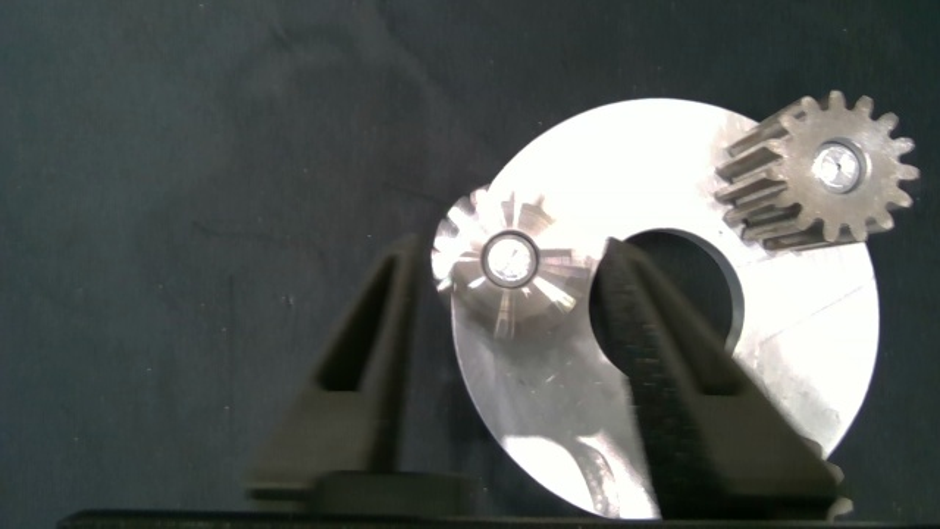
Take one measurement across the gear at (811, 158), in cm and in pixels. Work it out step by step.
True span ≈ 4.1 cm
Opposite edges: (801, 100), (828, 245)
Span in pixels = √((828 - 801)² + (245 - 100)²) = 147 px
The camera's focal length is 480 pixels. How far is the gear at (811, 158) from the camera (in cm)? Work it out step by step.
Depth = focal length · true span / span in pixels = 480 · 4.1 / 147 = 13.4 cm
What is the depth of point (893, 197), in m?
0.128
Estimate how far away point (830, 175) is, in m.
0.130
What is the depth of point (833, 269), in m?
0.155
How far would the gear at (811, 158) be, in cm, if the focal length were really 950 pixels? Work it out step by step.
Depth = focal length · true span / span in pixels = 950 · 4.1 / 147 = 26.5 cm
